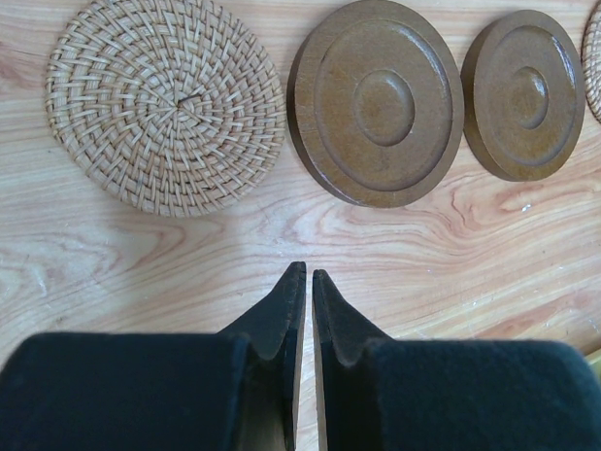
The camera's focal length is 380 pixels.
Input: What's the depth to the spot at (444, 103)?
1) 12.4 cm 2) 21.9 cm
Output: 2
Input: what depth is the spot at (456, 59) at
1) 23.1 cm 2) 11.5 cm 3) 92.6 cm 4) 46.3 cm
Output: 1
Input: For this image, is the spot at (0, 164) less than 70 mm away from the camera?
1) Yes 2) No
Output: 2
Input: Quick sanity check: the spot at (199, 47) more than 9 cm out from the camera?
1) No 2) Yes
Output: 2
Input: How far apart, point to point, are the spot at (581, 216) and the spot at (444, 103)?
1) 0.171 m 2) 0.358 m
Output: 1
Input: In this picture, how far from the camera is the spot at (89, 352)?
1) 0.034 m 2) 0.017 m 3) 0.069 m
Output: 1
